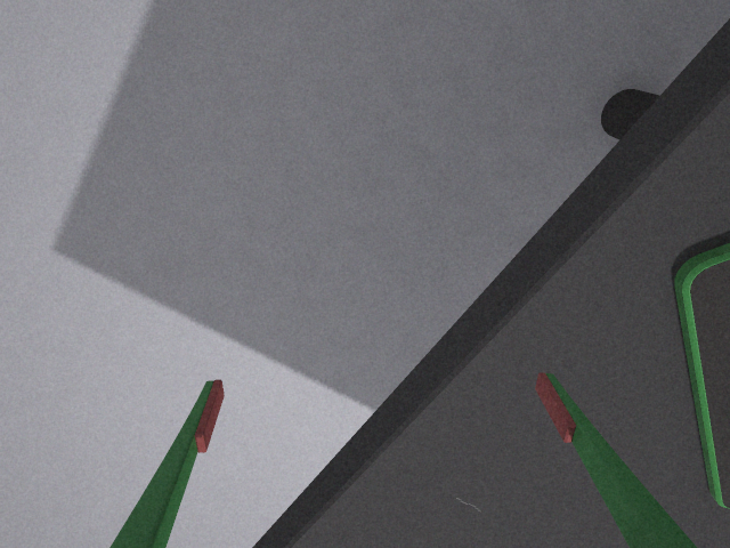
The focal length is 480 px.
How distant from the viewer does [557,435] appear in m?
0.222

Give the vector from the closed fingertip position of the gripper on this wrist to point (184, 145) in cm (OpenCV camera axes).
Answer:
(-35.9, -28.2, 80.1)

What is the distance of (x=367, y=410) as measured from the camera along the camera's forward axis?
1.261m

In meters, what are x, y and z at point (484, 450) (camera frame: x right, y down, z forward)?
(0.057, 0.084, 0.227)

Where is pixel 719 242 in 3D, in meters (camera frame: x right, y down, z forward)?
(0.132, -0.012, 0.176)

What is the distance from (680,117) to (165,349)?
3.897 feet

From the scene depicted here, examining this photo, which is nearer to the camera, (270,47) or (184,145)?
(270,47)

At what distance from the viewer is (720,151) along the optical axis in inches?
6.32

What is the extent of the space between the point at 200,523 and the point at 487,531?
1.491 m

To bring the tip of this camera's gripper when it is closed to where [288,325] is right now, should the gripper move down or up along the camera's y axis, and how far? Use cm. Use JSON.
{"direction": "down", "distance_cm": 9.4}

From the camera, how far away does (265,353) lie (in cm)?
117.0

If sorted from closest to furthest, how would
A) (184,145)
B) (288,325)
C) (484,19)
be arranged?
(484,19) < (184,145) < (288,325)

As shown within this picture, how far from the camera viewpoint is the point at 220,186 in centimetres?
97.1

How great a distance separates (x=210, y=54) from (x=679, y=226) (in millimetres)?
874

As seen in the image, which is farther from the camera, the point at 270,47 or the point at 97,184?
the point at 97,184

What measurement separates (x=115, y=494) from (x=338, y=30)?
55.39 inches

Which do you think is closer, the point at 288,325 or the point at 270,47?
the point at 270,47

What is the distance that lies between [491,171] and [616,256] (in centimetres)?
82.4

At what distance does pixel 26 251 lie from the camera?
1.036m

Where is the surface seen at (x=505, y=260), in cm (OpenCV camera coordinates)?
(31.3, -2.9, 105.7)

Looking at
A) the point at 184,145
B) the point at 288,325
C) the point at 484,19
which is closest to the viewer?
the point at 484,19

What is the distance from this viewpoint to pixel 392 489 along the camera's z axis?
0.239m

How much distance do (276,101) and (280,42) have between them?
10.0 centimetres

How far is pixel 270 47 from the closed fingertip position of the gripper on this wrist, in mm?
860

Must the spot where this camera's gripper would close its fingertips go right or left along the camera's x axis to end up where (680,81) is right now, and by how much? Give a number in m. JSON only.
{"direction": "right", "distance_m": 0.110}

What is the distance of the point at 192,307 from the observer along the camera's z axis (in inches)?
43.56

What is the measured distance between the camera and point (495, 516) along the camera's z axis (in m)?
0.250
